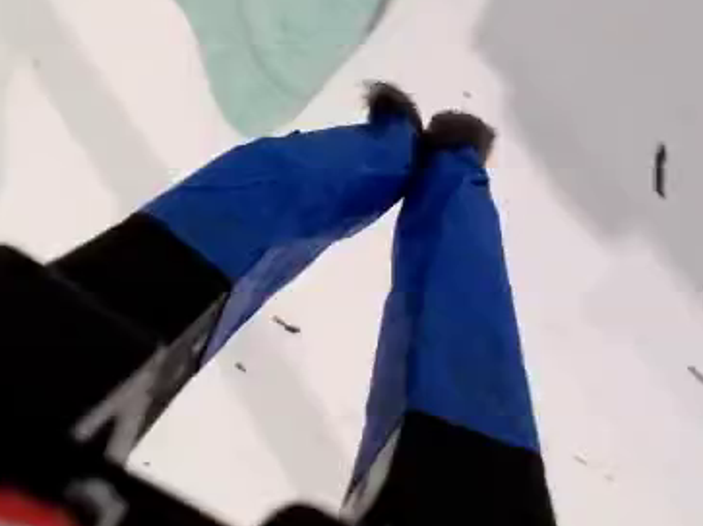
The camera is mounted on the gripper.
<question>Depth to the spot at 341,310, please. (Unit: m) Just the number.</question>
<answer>0.311</answer>
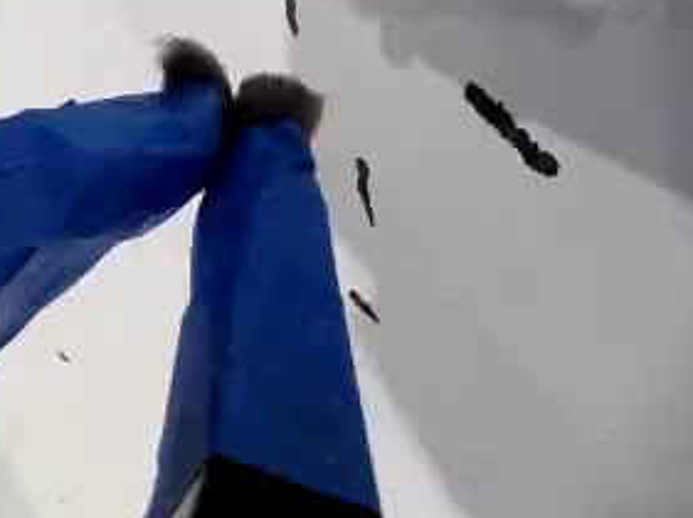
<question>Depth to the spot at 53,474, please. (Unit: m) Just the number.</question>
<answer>0.285</answer>
